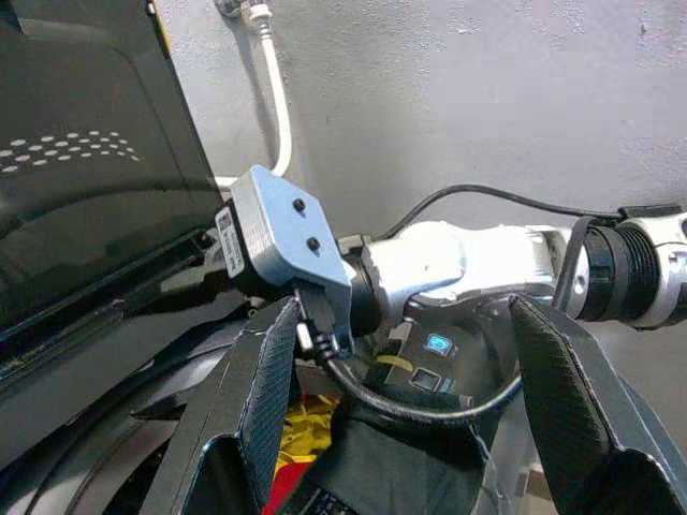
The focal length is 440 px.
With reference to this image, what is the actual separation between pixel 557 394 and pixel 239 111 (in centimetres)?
70.2

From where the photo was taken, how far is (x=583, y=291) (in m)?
0.237

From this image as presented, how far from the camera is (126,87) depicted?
0.416m

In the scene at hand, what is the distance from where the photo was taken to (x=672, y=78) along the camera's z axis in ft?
1.769

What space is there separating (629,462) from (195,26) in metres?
0.728

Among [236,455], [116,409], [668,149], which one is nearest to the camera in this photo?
[236,455]

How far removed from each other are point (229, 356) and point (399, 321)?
187mm

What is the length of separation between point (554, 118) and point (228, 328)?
0.526 metres

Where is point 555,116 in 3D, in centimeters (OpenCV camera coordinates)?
(29.5, -19.6, 61.0)

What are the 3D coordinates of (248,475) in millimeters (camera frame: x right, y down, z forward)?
(-16, 37, 73)

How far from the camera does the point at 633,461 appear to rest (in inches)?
2.54

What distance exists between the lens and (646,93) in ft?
1.822

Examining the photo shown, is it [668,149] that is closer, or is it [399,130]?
[668,149]

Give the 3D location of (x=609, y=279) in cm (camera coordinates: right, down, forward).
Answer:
(14.5, 1.3, 23.9)

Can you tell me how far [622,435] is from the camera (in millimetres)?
66

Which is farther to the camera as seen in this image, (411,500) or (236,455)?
(411,500)

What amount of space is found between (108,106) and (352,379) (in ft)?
1.184

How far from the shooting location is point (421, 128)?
0.706 m

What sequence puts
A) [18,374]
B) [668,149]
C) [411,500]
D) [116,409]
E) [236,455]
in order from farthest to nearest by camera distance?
[668,149] > [116,409] > [18,374] > [411,500] > [236,455]

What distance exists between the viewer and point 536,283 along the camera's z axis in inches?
9.71

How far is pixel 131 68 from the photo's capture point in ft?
1.375

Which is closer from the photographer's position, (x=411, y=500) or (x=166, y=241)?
(x=411, y=500)

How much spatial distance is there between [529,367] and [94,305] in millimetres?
415
